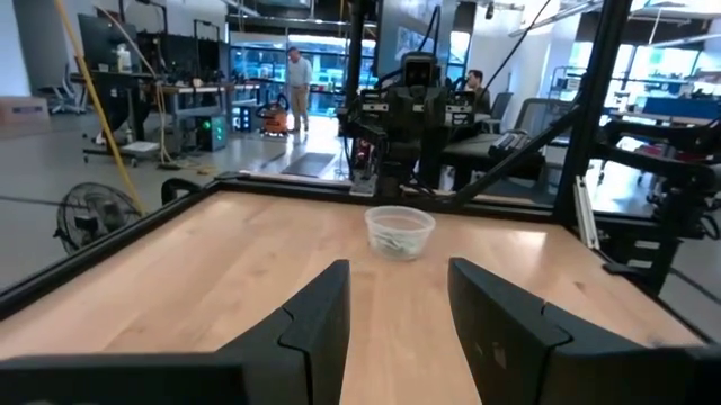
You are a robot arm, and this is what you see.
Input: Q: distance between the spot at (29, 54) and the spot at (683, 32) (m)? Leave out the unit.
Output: 8.04
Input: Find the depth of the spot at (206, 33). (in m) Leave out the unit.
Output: 4.80
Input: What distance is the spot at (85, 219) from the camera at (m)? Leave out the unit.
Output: 1.65
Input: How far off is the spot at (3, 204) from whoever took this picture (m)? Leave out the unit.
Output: 2.91
